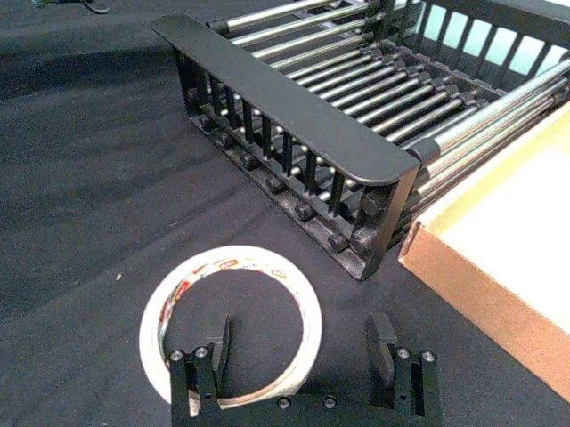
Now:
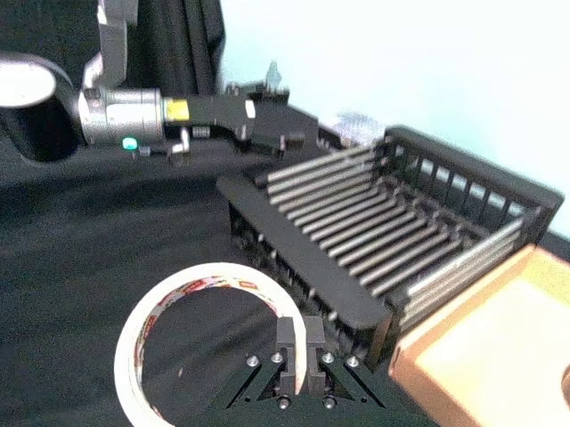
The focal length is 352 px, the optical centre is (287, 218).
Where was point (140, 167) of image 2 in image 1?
[65, 42]
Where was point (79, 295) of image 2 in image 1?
out of view
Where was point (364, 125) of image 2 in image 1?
out of view
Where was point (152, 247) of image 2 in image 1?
[83, 132]
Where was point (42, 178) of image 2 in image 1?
out of view
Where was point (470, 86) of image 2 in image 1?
out of view
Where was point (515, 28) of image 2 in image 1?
out of view
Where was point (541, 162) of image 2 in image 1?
out of view
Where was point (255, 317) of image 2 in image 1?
[222, 205]
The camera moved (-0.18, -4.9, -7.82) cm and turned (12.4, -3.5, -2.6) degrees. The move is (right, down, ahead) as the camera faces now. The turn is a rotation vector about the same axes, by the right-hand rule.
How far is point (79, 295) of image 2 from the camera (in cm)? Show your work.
Match in image 1: out of view, so can't triangulate
Depth by eye ≈ 34.5 cm
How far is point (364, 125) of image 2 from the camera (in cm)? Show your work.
Match in image 1: out of view, so can't triangulate
Depth by eye ≈ 57.7 cm
